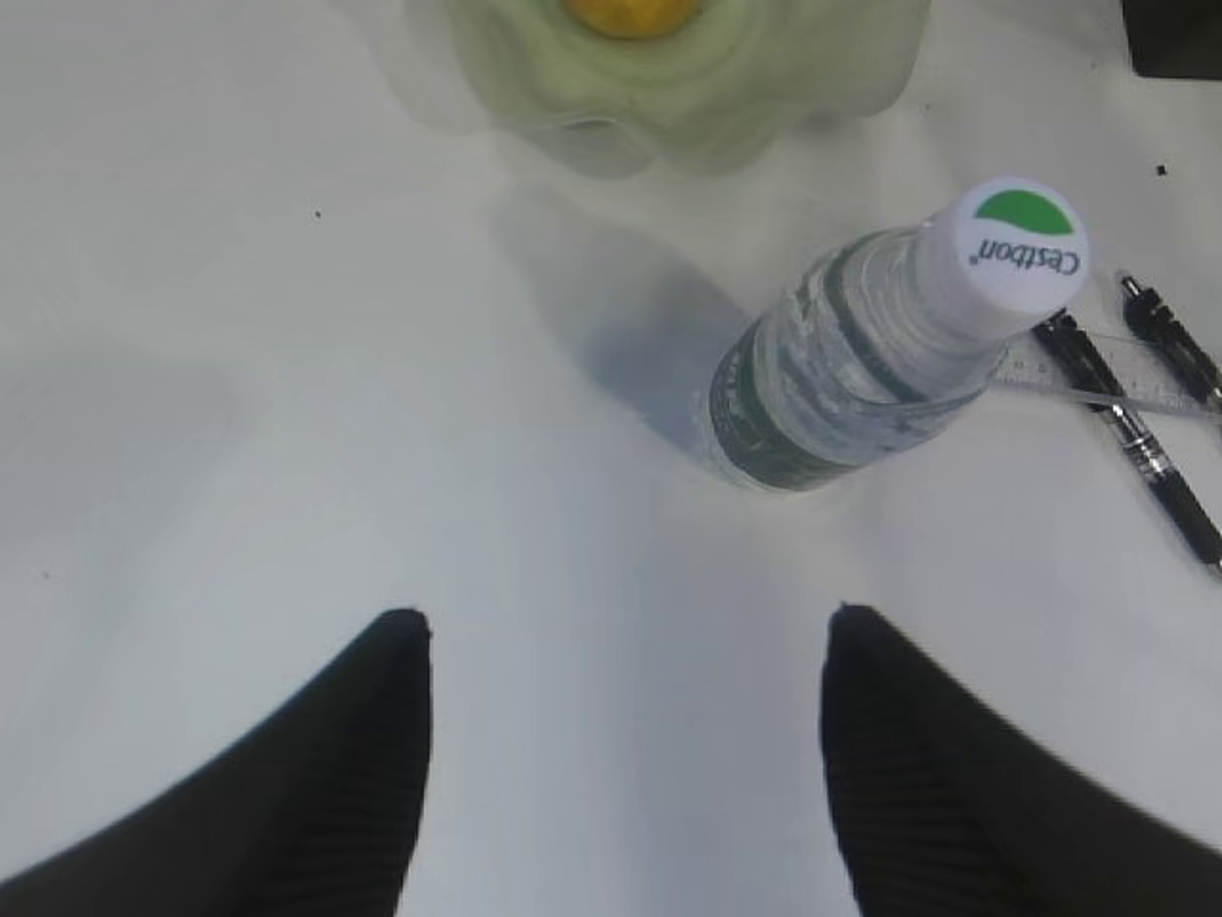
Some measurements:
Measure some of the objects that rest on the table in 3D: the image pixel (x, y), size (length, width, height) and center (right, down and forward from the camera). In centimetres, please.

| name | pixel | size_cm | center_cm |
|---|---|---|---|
| clear plastic water bottle | [888, 335] | [4.8, 4.6, 17.7] | [6.2, -2.1, 27.8] |

